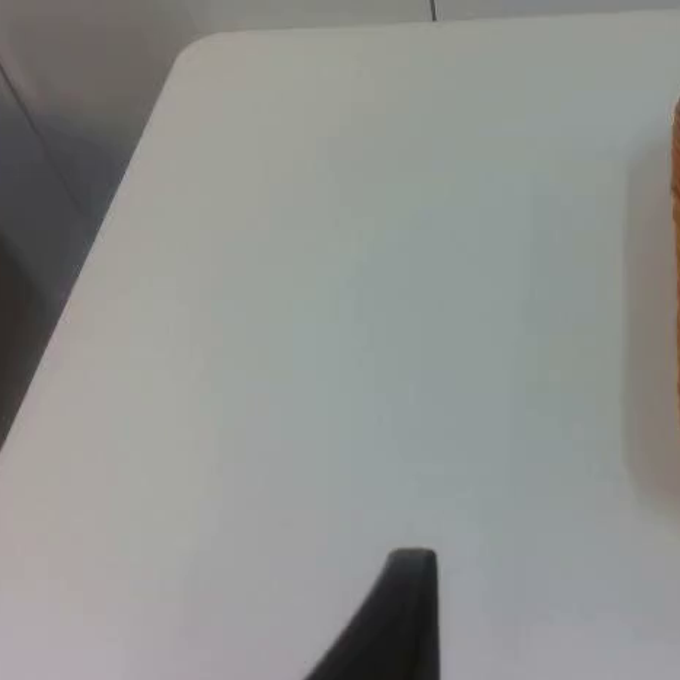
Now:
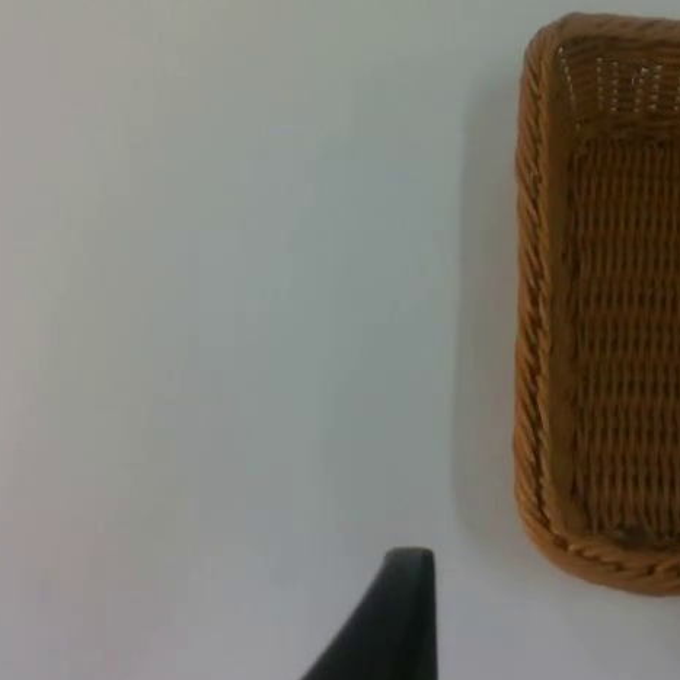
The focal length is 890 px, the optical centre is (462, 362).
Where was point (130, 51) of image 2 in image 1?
[355, 146]
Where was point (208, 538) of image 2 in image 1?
[418, 488]
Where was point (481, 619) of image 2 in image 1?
[656, 557]
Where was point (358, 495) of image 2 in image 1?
[543, 458]
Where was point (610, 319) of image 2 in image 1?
out of view
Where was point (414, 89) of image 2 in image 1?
[581, 158]
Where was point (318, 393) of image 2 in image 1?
[506, 381]
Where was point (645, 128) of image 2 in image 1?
out of view
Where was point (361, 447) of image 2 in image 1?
[544, 421]
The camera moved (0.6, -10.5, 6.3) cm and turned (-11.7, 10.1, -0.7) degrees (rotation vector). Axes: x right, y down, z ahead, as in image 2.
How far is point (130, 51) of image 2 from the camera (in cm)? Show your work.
Same point in image 1: (355, 146)
Lens distortion: small
With the camera's turn undone = (355, 146) rotated by (11.7, -10.1, 0.7) degrees = (179, -76)
Shift in y = -76 - 51 = -127 px
Pixels from centre = -76 - 362 = -438 px
Depth = (focal length * move down - pixels from centre * move ahead) / shift = (890 * (-10.5) - (-438) * 6.3) / (-127) = (-9345 - (-2759.4)) / (-127) = -6585.6 / (-127) = 51.9 cm
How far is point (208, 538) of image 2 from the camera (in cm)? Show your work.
Same point in image 1: (418, 488)
Lens distortion: small
With the camera's turn undone = (418, 488) rotated by (11.7, -10.1, 0.7) degrees = (258, 304)
Shift in y = 304 - 538 = -234 px
Pixels from centre = 304 - 362 = -58 px
Depth = (focal length * move down - pixels from centre * move ahead) / shift = (890 * (-10.5) - (-58) * 6.3) / (-234) = (-9345 - (-365.4)) / (-234) = -8979.6 / (-234) = 38.4 cm
